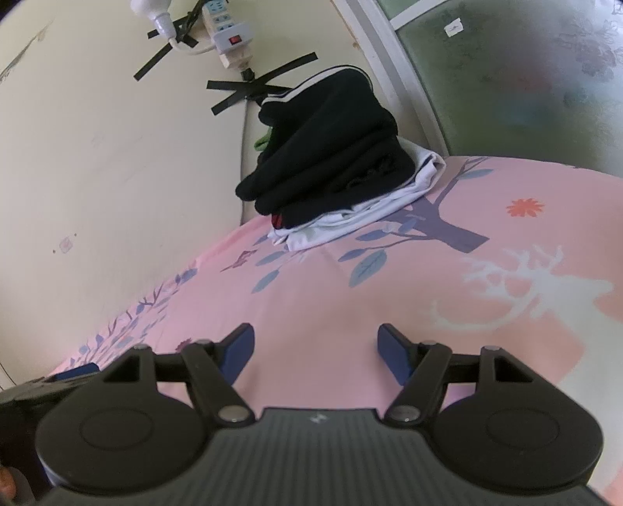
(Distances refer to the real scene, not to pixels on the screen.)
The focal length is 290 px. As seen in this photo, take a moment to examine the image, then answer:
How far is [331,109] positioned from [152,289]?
47.5 cm

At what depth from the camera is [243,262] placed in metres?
0.409

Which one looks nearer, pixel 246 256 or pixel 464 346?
pixel 464 346

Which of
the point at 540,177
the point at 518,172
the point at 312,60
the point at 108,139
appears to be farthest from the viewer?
the point at 312,60

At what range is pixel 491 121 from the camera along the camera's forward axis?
1.179 ft

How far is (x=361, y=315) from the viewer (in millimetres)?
183

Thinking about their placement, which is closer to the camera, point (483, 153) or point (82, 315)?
point (483, 153)

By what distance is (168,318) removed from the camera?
0.368 meters

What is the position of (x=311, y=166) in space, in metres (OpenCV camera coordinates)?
(-0.009, -0.098, 0.293)

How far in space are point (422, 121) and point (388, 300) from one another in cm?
45.2

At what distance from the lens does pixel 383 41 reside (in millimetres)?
417

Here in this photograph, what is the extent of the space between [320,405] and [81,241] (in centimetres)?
57.7

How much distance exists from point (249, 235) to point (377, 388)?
42.6 centimetres

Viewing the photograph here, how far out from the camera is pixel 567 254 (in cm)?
12.8

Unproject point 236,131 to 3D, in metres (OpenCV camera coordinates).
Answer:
(-0.152, -0.234, 0.474)

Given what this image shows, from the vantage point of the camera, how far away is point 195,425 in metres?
0.049

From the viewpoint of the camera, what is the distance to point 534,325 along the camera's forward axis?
0.364 ft
